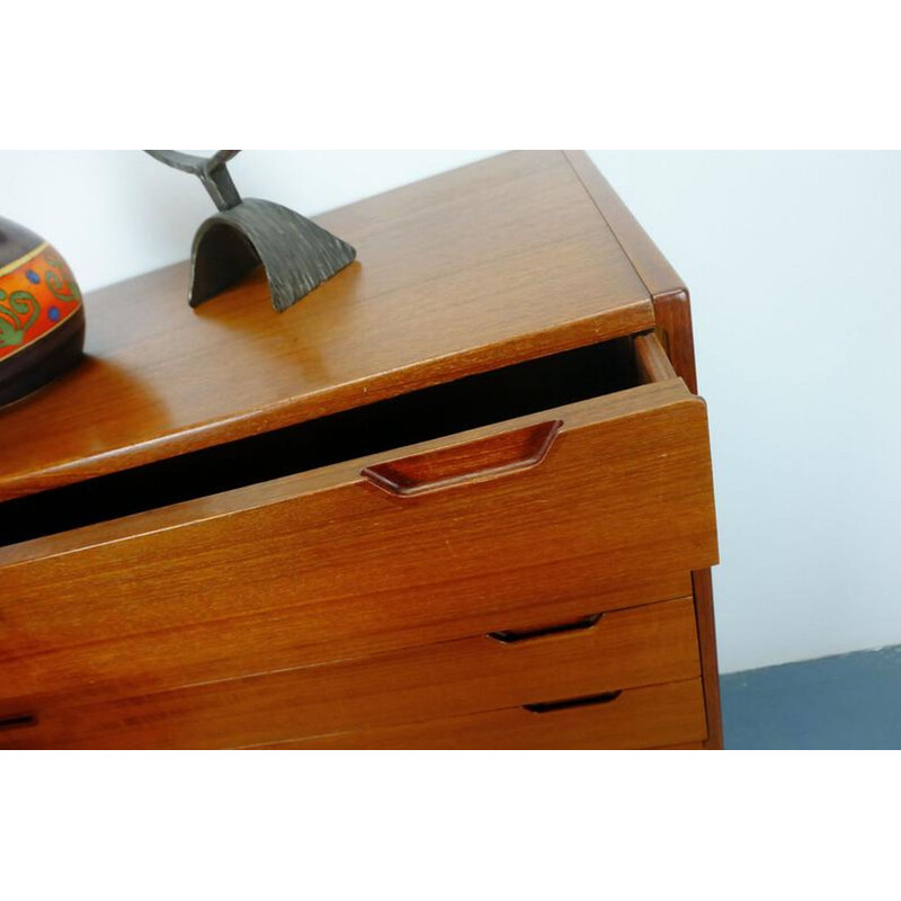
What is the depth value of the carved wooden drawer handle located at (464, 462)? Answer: About 62.9 cm
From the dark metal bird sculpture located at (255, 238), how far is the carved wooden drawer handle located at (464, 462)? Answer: About 32.1 cm
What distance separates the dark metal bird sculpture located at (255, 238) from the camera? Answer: About 83.4 cm
